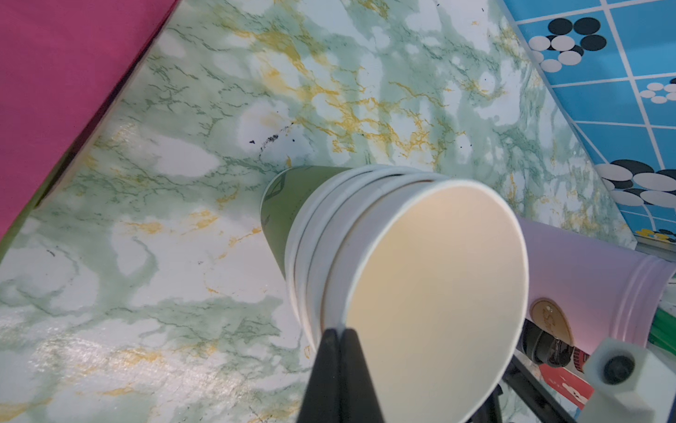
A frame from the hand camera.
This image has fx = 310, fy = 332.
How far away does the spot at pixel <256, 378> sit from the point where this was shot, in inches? Roughly 10.7 in
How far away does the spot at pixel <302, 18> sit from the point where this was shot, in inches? Roughly 8.6 in
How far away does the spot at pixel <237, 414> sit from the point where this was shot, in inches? Roughly 10.7 in
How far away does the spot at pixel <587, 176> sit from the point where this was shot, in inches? Roughly 20.3 in
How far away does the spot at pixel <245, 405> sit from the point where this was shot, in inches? Roughly 10.8 in
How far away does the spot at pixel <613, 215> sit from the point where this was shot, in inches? Roughly 23.7 in
